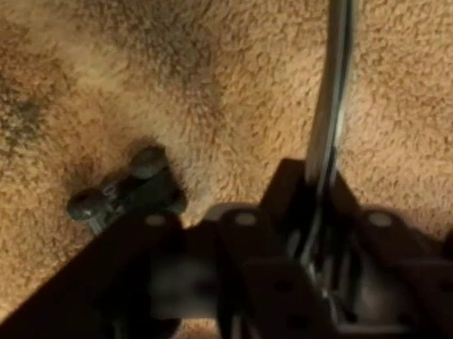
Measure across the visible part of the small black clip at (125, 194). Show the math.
Actual size ≈ 4.0 cm
Edge pixels: (71, 218), (174, 174)
Size in pixels = √((174 − 71)² + (218 − 174)²) = 112 px
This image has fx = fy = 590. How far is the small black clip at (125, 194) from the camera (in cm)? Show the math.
Depth = focal length × actual size / size in pixels = 590 × 4.0 / 112 = 21.1 cm
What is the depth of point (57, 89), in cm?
20.1
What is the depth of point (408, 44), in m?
0.221
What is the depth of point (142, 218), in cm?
12.5
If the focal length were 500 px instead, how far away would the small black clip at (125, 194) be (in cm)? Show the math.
Depth = focal length × actual size / size in pixels = 500 × 4.0 / 112 = 17.9 cm
